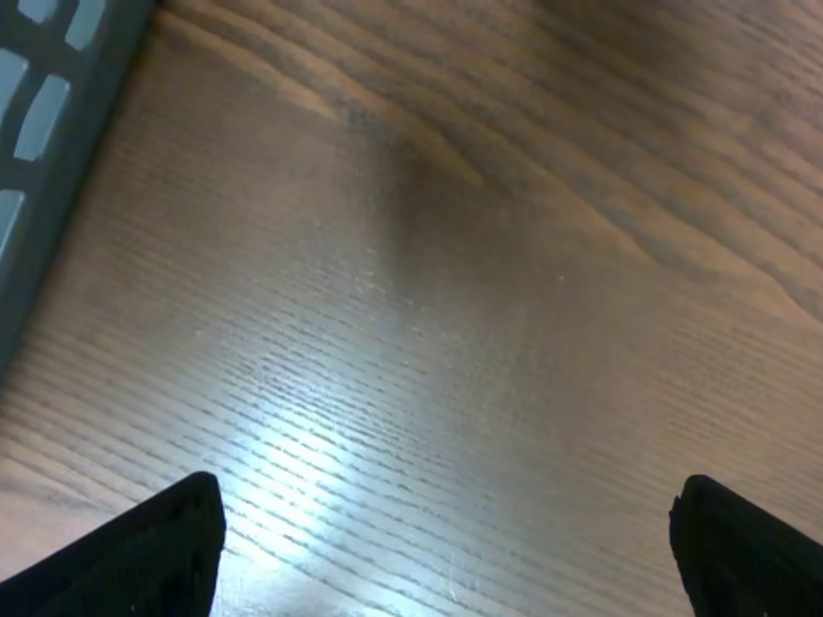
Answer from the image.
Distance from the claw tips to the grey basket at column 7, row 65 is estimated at 15.2 centimetres.
